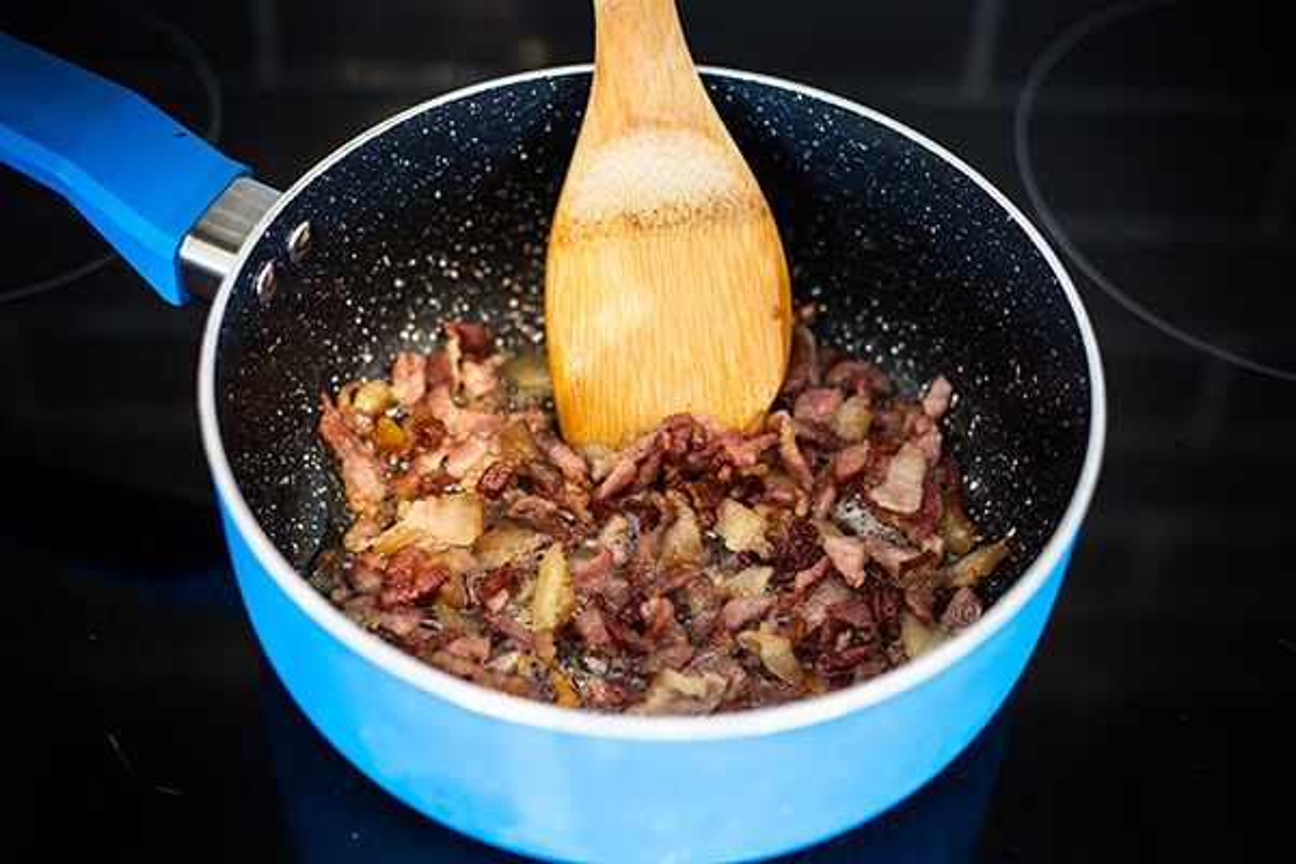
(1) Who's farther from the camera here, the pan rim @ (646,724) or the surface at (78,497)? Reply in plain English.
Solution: The surface at (78,497), I'd say.
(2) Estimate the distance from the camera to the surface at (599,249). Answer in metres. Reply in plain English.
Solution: It's 0.566m away.
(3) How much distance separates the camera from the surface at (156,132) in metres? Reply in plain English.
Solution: Around 0.533m.
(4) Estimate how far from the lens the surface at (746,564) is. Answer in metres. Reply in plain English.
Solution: Close to 0.555m.
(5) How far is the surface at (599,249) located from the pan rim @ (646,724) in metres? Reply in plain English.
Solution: My estimate is 0.173m.
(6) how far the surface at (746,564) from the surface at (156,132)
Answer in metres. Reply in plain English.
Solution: Close to 0.180m.
